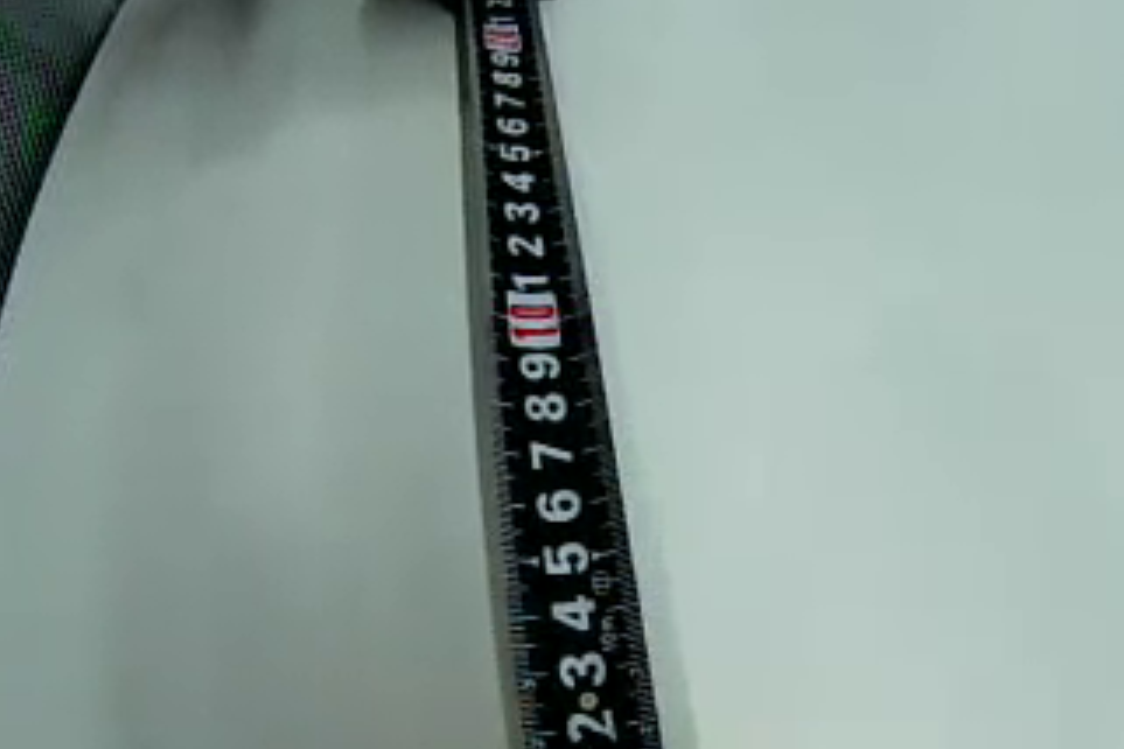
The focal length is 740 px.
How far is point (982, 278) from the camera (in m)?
0.160
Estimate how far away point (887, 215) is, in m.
0.166
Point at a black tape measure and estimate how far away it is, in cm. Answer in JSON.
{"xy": [576, 645], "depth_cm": 11.5}
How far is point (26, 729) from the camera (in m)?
0.127
